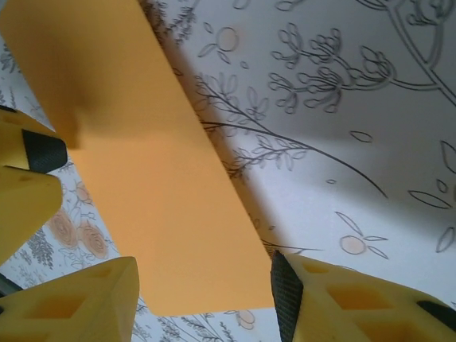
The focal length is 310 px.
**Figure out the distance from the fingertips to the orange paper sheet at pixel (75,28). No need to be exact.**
14 cm

